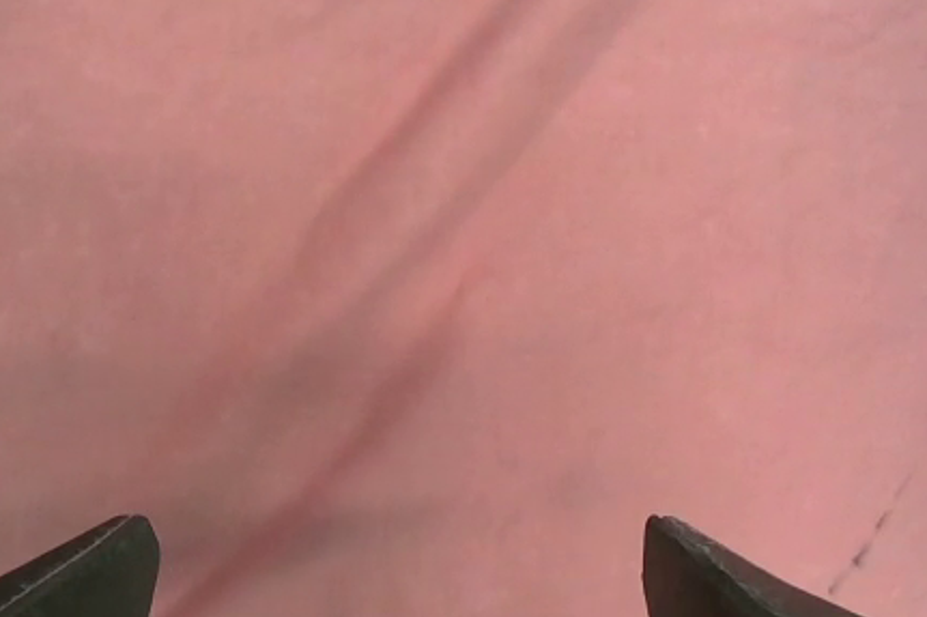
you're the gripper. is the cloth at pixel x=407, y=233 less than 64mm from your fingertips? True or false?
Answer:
False
